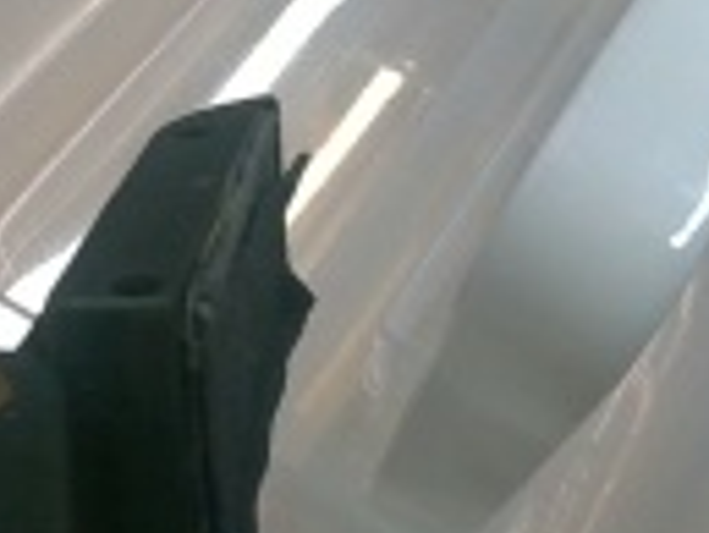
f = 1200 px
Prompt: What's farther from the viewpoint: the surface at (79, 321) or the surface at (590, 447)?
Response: the surface at (590, 447)

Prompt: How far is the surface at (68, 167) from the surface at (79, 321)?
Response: 273 mm

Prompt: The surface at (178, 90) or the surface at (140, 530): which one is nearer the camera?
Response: the surface at (140, 530)

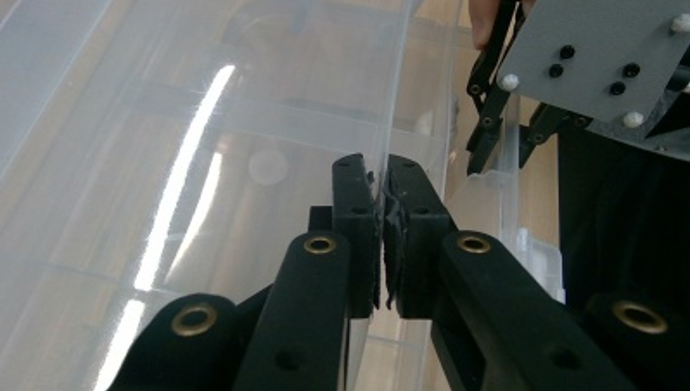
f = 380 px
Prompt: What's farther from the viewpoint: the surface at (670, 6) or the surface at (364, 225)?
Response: the surface at (670, 6)

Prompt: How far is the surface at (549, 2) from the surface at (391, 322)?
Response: 213 mm

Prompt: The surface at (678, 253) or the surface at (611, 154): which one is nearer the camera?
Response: the surface at (678, 253)

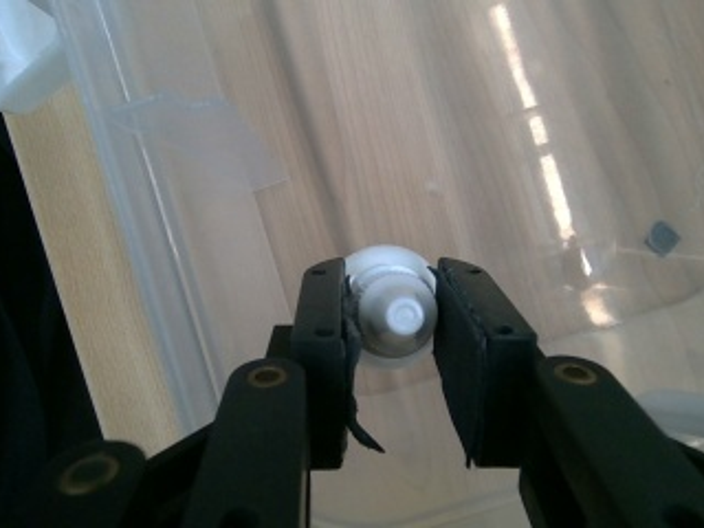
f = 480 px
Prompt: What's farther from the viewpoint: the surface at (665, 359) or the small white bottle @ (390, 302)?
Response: the surface at (665, 359)

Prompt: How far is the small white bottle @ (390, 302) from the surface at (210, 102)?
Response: 134 mm

